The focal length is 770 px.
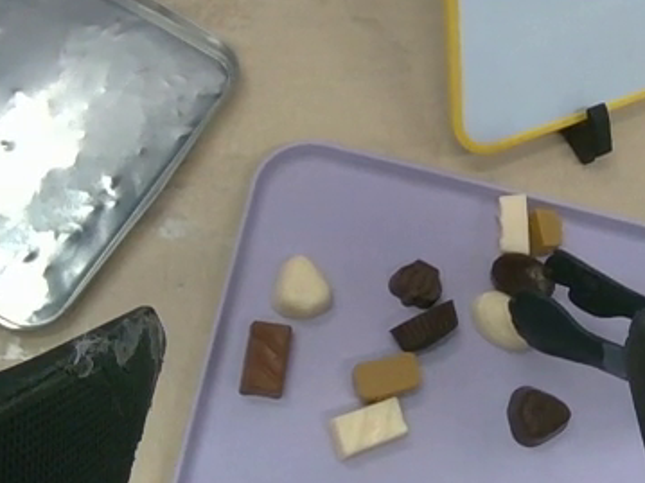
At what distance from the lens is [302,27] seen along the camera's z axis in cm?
47.0

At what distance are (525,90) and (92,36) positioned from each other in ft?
0.793

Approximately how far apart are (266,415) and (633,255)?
232 mm

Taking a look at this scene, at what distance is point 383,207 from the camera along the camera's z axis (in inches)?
17.03

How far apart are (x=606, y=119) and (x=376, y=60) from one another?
144 millimetres

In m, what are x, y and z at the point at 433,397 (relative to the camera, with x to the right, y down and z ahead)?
(0.059, 0.081, 0.401)

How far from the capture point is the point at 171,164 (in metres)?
0.421

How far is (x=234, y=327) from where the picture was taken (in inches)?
15.72

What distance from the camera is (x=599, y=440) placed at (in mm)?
405

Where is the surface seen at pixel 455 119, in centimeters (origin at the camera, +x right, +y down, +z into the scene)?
(7.3, -6.7, 41.4)

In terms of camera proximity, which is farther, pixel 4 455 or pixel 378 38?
pixel 378 38

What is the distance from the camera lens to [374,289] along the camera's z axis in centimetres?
41.6

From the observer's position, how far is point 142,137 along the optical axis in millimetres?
428

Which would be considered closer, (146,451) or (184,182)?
(146,451)

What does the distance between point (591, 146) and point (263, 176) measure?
19.7 centimetres

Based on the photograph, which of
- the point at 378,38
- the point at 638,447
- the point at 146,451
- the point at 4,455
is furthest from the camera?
the point at 378,38

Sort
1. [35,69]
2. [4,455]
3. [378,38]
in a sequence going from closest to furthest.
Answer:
[4,455]
[35,69]
[378,38]

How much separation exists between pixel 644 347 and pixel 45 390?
0.098 metres

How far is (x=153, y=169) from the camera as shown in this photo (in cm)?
42.2

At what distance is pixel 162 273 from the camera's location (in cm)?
40.8

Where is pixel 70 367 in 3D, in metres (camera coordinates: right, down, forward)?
(-0.036, 0.018, 0.120)

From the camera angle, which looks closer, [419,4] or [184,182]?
[184,182]

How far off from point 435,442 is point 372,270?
0.095 meters
